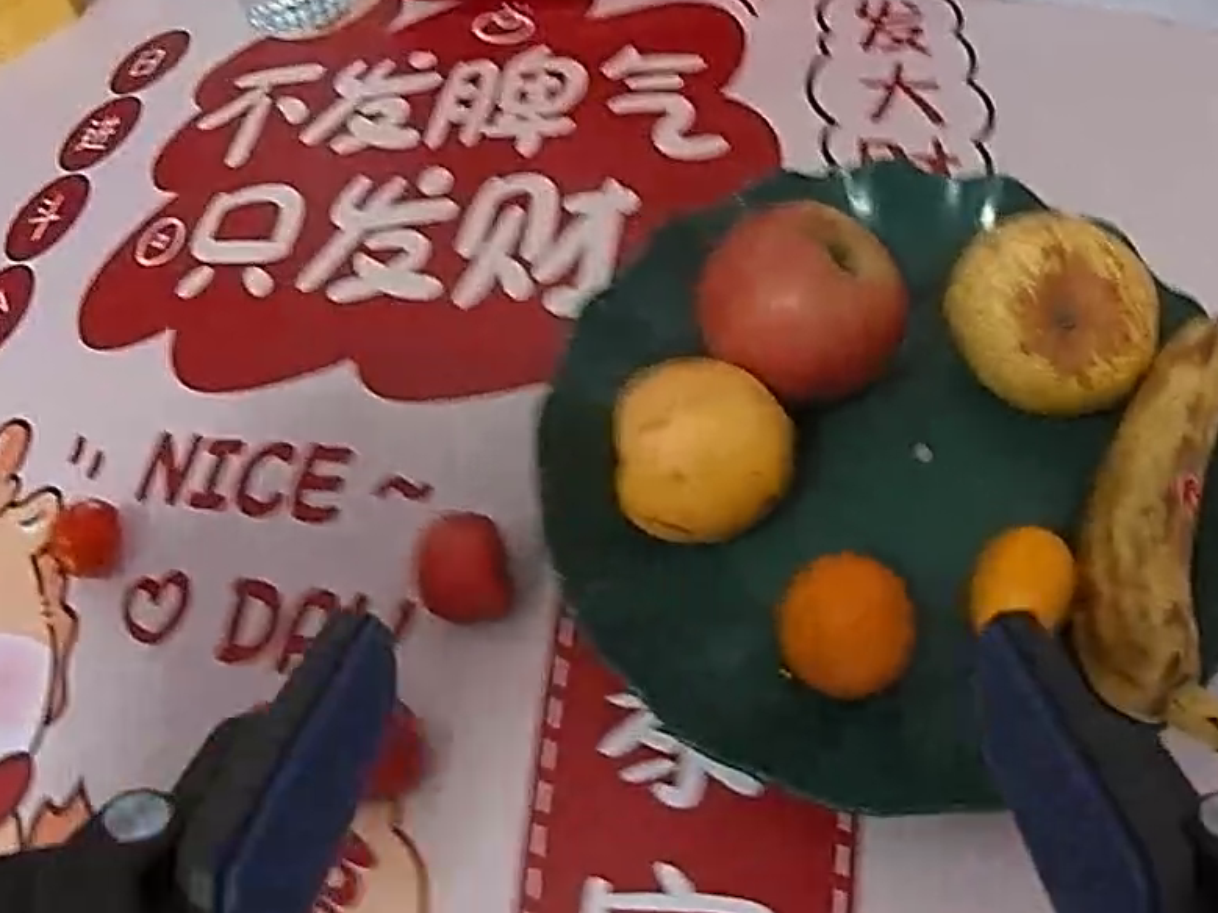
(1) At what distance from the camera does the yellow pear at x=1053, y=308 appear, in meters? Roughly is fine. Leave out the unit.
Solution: 0.28
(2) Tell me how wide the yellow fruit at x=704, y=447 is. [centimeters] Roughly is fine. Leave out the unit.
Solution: 5
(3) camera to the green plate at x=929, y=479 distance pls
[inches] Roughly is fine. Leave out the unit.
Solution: 12
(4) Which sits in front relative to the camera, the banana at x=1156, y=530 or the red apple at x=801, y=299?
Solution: banana
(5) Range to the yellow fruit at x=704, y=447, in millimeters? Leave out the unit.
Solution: 263
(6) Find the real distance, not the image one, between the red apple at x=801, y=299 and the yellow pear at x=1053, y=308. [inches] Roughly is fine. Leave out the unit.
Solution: 3
